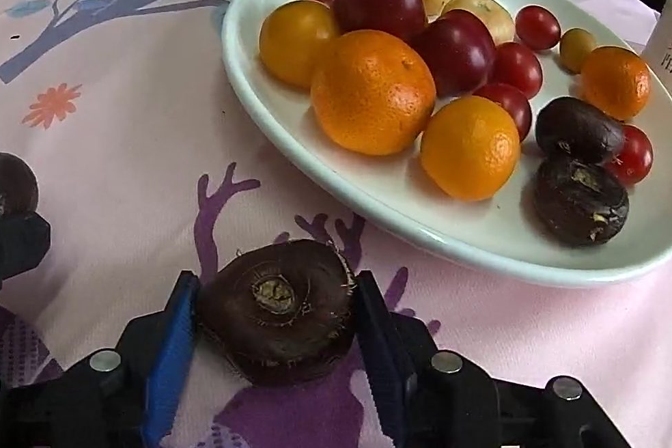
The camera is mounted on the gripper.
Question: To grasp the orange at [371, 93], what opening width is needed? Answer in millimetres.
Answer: Just about 43 millimetres.

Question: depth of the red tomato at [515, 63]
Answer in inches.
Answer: Estimated at 6.7 inches.

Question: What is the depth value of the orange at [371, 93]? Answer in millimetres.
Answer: It's 137 millimetres away.

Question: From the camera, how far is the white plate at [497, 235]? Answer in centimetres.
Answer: 13.7 centimetres, roughly.

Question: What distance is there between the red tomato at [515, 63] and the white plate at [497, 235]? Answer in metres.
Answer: Best guess: 0.089 metres.

